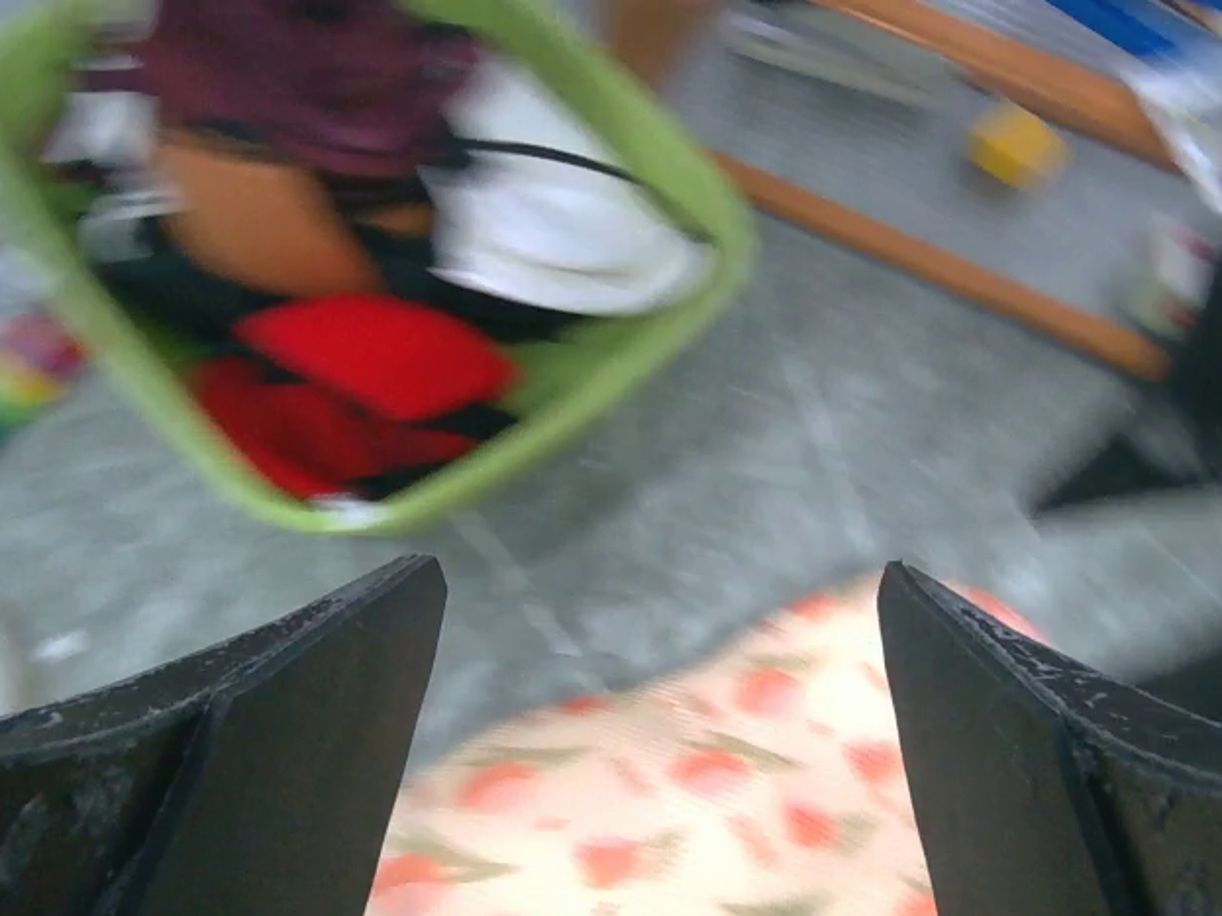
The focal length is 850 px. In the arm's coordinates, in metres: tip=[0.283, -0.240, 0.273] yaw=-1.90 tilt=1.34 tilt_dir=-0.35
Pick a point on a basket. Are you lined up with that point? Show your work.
Basket: at (122, 334)
Where the gripper would land, going straight down: (629, 748)
Error right in the picture ≈ -0.234 m
Error up in the picture ≈ 0.166 m
Picture right, in the arm's axes = (cos(yaw), sin(yaw)) = (cos(-1.90), sin(-1.90)) = (-0.323, -0.946)
Picture up, in the arm's axes = (-sin(yaw), cos(yaw)) = (0.946, -0.323)
Move = error right × picture right + error up × picture up = -0.234 × (-0.323, -0.946) + 0.166 × (0.946, -0.323) = (0.233, 0.168) m
New position = tip + move = (0.283, -0.240) + (0.233, 0.168) = (0.516, -0.072) m
Distance to move = √(0.233² + 0.168²) = 0.287 m
Lined up (within 0.02 m)? 0.287 ≥ 0.02, so no
